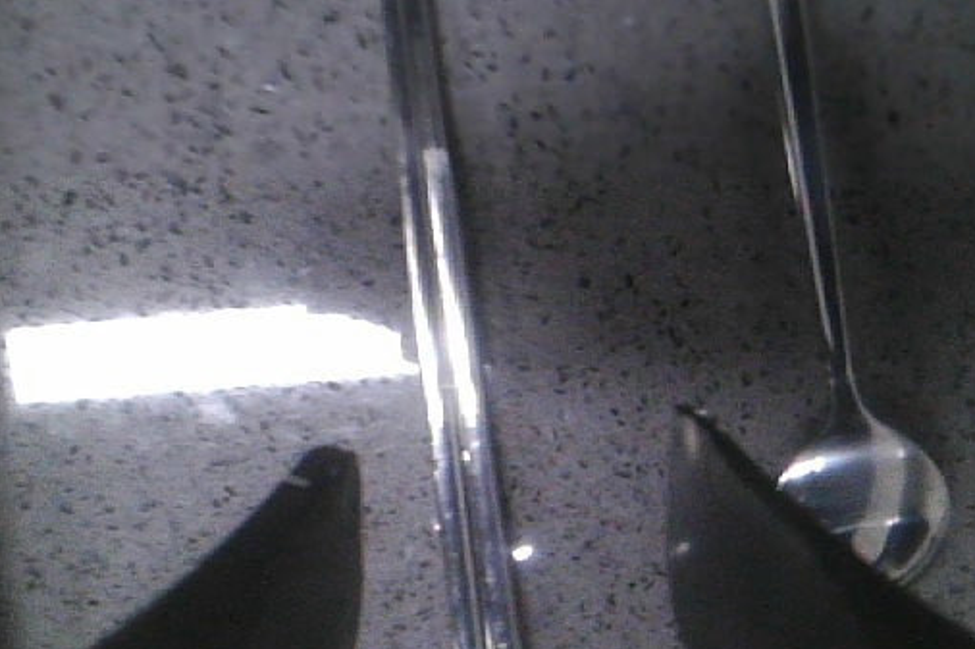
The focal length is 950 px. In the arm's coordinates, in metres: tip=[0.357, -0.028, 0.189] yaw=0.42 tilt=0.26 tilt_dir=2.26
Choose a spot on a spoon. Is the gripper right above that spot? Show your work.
Spoon: at (877, 492)
Where the gripper would land: (547, 367)
Error right in the picture ~ 0.065 m
Error up in the picture ~ -0.028 m
Picture right, in the arm's axes = (cos(yaw), sin(yaw)) = (cos(0.42), sin(0.42)) = (0.913, 0.408)
Picture up, in the arm's axes = (-sin(yaw), cos(yaw)) = (-0.408, 0.913)
Move = error right * picture right + error up * picture up = 0.065 * (0.913, 0.408) + (-0.028) * (-0.408, 0.913) = (0.071, 0.001) m
Target = tip + move = (0.357, -0.028) + (0.071, 0.001) = (0.428, -0.027) m
Distance to move = sqrt(0.071**2 + 0.001**2) = 0.071 m
Lined up (within 0.02 m)? 0.071 >= 0.02, so no
